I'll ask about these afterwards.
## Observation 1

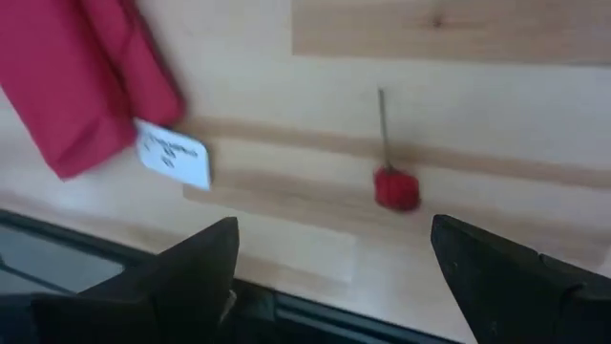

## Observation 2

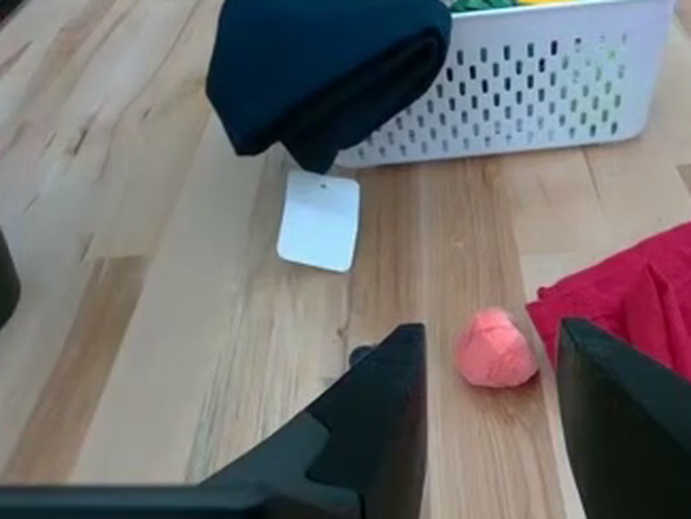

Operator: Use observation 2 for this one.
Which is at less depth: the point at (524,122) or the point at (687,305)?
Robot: The point at (687,305)
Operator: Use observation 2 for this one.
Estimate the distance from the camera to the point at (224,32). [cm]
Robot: 33.6 cm
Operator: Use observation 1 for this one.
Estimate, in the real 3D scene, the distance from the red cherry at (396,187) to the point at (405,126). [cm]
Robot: 2.7 cm
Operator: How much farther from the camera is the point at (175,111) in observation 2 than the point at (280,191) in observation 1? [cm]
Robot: 29.0 cm
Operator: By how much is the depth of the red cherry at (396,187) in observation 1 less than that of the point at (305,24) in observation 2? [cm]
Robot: 18.0 cm
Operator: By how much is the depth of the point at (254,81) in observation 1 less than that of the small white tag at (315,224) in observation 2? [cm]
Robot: 17.7 cm
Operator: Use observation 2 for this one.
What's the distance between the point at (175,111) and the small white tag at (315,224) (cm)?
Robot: 18.2 cm
